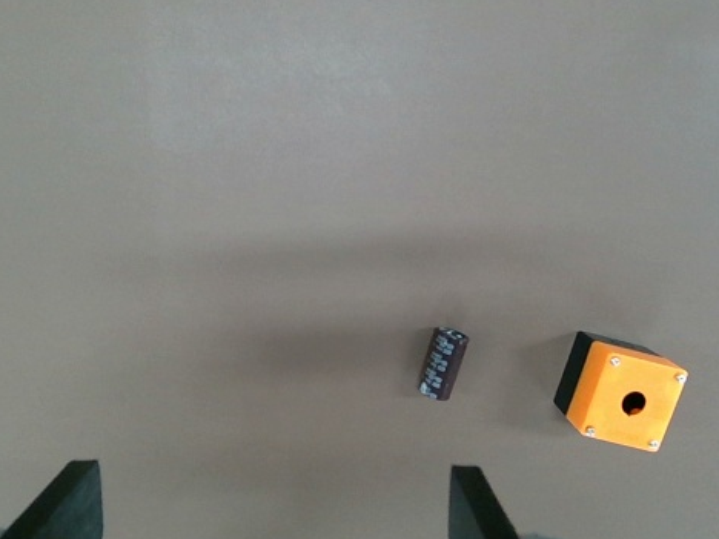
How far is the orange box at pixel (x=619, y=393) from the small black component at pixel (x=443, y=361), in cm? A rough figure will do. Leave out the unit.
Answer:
15
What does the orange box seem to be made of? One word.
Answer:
Plastic
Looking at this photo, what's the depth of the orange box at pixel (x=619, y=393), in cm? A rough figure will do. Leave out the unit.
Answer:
52
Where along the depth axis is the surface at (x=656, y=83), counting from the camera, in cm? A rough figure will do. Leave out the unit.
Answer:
53
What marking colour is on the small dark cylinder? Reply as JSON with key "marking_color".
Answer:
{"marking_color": "white"}
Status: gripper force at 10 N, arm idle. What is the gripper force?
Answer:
10 N
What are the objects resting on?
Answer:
A plain grey surface
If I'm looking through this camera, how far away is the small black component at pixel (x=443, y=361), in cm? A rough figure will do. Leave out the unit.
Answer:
54
